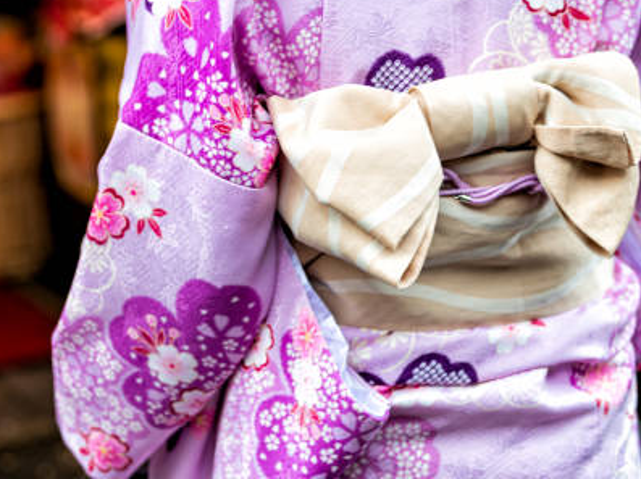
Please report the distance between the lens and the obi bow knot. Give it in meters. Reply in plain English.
From the lens, the obi bow knot is about 1.184 m away.

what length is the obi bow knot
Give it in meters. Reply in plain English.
At its longest, the obi bow knot measures roughly 0.292 m.

